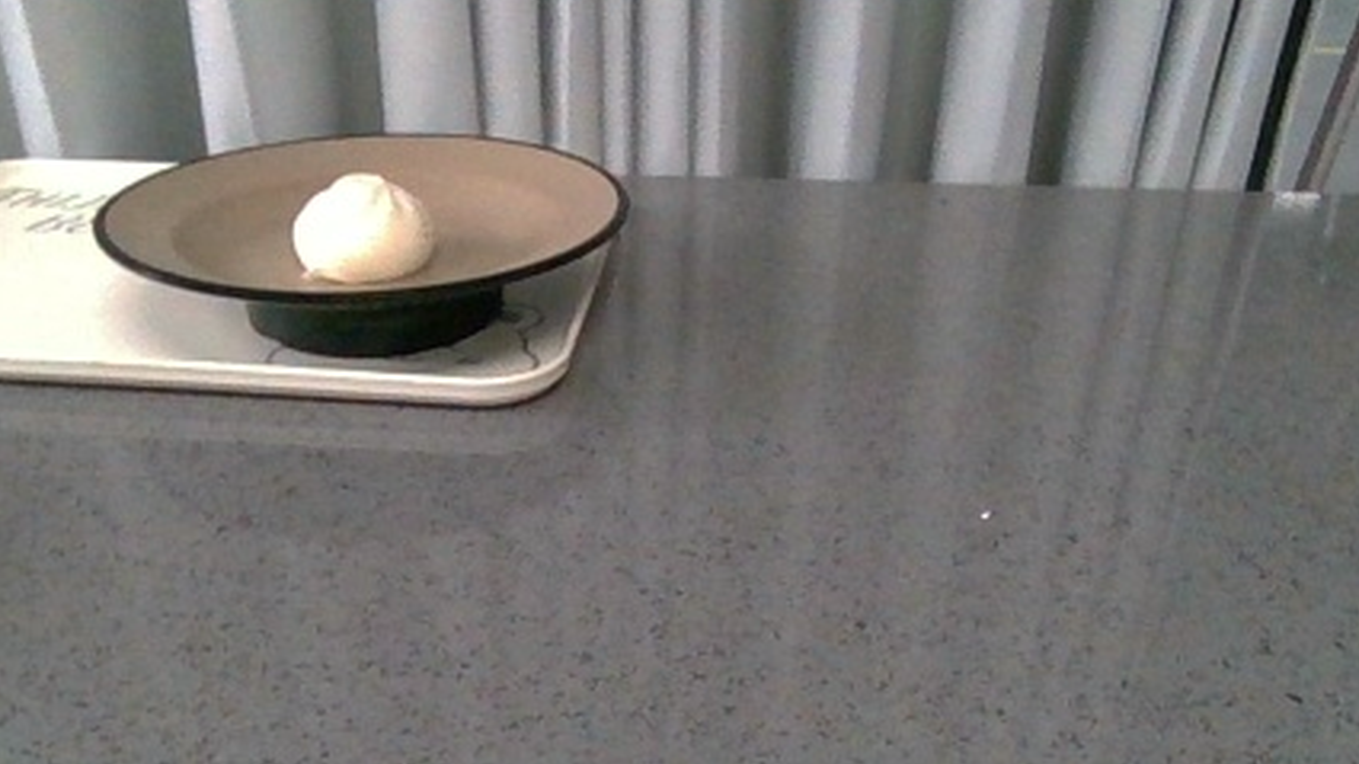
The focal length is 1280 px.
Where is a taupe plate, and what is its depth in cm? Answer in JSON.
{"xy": [519, 209], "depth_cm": 60.1}
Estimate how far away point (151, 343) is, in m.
0.539
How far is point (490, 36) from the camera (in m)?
0.734
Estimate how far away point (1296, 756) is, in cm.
32.1
